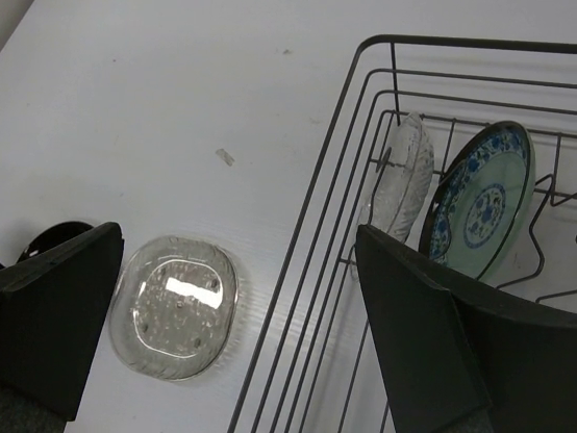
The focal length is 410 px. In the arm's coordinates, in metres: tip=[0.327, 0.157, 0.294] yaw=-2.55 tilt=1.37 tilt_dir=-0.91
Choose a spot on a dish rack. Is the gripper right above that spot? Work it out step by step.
Dish rack: pixel (311, 380)
Spot straight below the gripper: (343, 332)
Gap right in the image ≈ -0.032 m
Gap up in the image ≈ -0.040 m
Image right, in the arm's axes = (cos(yaw), sin(yaw)) = (cos(-2.55), sin(-2.55)) = (-0.830, -0.558)
Image up, in the arm's axes = (-sin(yaw), cos(yaw)) = (0.558, -0.830)
Move = gap right × image right + gap up × image up = -0.032 × (-0.830, -0.558) + (-0.040) × (0.558, -0.830) = (0.004, 0.051) m
Target = tip + move = (0.327, 0.157) + (0.004, 0.051) = (0.331, 0.208) m
Distance to move = √(0.004² + 0.051²) = 0.051 m
Lined up (within 0.02 m)? 0.051 ≥ 0.02, so no
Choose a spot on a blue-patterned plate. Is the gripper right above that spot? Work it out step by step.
Blue-patterned plate: pixel (478, 208)
Spot straight below the gripper: (343, 332)
Gap right in the image ≈ 0.124 m
Gap up in the image ≈ 0.079 m
Image right, in the arm's axes = (cos(yaw), sin(yaw)) = (cos(-2.55), sin(-2.55)) = (-0.830, -0.558)
Image up, in the arm's axes = (-sin(yaw), cos(yaw)) = (0.558, -0.830)
Move = gap right × image right + gap up × image up = 0.124 × (-0.830, -0.558) + 0.079 × (0.558, -0.830) = (-0.059, -0.135) m
Target = tip + move = (0.327, 0.157) + (-0.059, -0.135) = (0.268, 0.022) m
Distance to move = √((-0.059)² + (-0.135)²) = 0.147 m
Lined up (within 0.02 m)? 0.147 ≥ 0.02, so no
